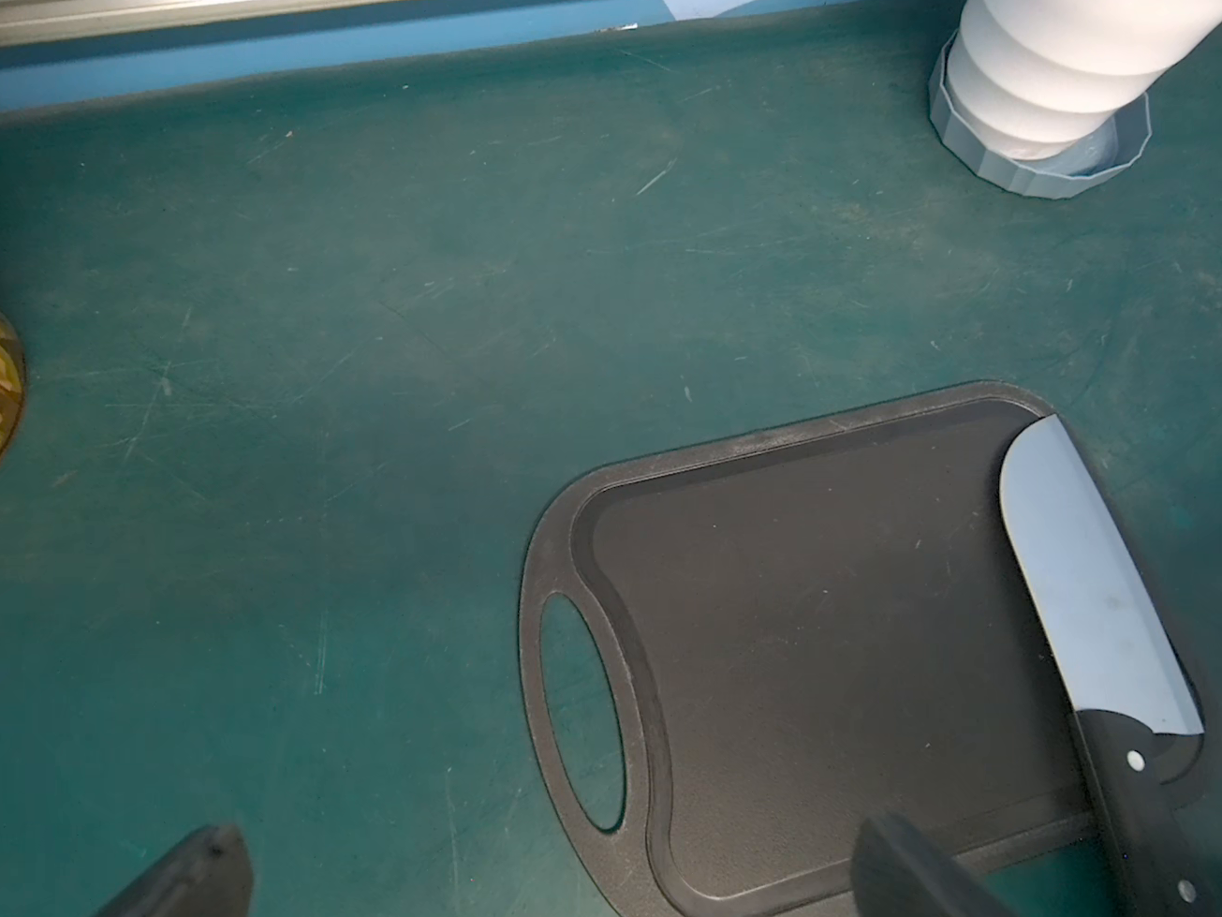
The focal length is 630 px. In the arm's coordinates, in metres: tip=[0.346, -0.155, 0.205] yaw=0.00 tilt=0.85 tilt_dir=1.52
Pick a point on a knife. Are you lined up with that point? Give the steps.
Knife: pixel (1098, 615)
Going straight down, the gripper lands at: (529, 758)
Gap right in the picture ≈ 0.267 m
Gap up in the picture ≈ 0.057 m
Picture right, in the arm's axes = (cos(yaw), sin(yaw)) = (cos(0.00), sin(0.00)) = (1.000, 0.000)
Picture up, in the arm's axes = (-sin(yaw), cos(yaw)) = (0.000, 1.000)
Move = gap right × picture right + gap up × picture up = 0.267 × (1.000, 0.000) + 0.057 × (0.000, 1.000) = (0.267, 0.057) m
New position = tip + move = (0.346, -0.155) + (0.267, 0.057) = (0.613, -0.098) m
Length of the move = √(0.267² + 0.057²) = 0.273 m
Lined up (within 0.02 m)? 0.273 ≥ 0.02, so no
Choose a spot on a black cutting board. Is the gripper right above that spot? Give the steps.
Black cutting board: pixel (786, 572)
Going straight down, the gripper lands at: (529, 758)
Gap right in the picture ≈ 0.121 m
Gap up in the picture ≈ 0.075 m
Picture right, in the arm's axes = (cos(yaw), sin(yaw)) = (cos(0.00), sin(0.00)) = (1.000, 0.000)
Picture up, in the arm's axes = (-sin(yaw), cos(yaw)) = (0.000, 1.000)
Move = gap right × picture right + gap up × picture up = 0.121 × (1.000, 0.000) + 0.075 × (0.000, 1.000) = (0.121, 0.075) m
New position = tip + move = (0.346, -0.155) + (0.121, 0.075) = (0.467, -0.080) m
Length of the move = √(0.121² + 0.075²) = 0.142 m
Lined up (within 0.02 m)? 0.142 ≥ 0.02, so no
